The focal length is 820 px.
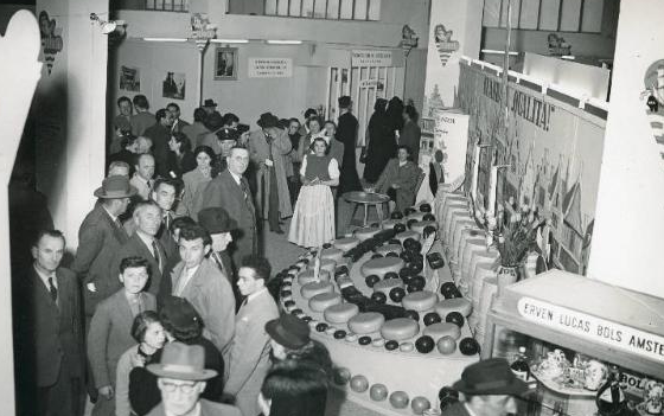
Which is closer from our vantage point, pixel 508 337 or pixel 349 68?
pixel 508 337

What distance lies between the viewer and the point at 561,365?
536cm

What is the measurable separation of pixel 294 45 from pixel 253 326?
11490 mm

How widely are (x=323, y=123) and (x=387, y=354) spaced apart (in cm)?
632

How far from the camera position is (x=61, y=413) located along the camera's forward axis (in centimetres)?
565

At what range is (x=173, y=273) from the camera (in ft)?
20.2

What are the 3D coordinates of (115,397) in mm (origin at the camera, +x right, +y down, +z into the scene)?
(-1355, 1188, 5114)

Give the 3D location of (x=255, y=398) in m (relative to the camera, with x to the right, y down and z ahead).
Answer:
(-0.52, 1.29, 5.51)

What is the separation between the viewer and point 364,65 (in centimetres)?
1632

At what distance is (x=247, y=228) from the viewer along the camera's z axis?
26.8 ft

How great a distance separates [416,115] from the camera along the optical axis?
51.7ft

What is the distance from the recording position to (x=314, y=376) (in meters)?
4.55

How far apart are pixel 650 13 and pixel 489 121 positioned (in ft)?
17.0

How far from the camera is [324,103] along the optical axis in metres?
16.3

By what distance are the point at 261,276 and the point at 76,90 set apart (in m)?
3.93

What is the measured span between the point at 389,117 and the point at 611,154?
380 inches

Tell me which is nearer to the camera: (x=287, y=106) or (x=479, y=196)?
(x=479, y=196)

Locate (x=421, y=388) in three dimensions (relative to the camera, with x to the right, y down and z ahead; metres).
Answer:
(0.75, 1.50, 6.80)

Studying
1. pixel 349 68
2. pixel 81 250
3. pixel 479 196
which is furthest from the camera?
pixel 349 68

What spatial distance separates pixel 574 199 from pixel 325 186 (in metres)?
4.84

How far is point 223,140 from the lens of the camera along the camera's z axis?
10.3 meters

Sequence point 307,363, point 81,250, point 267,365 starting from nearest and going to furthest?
point 307,363 < point 267,365 < point 81,250

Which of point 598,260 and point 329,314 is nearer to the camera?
point 598,260
